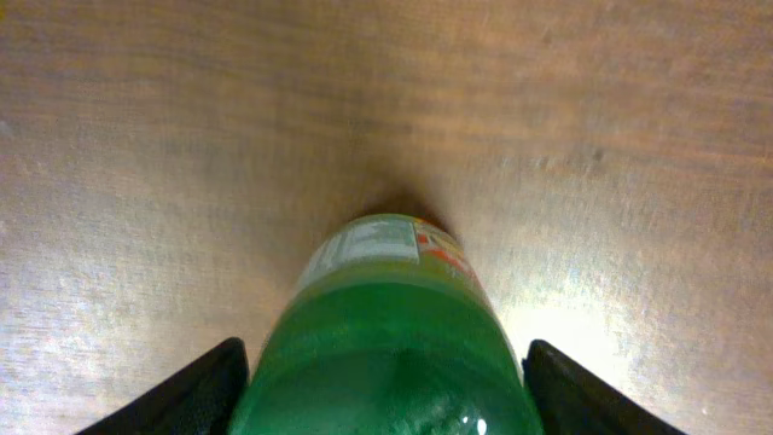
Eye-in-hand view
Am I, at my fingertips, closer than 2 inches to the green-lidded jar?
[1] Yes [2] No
[1]
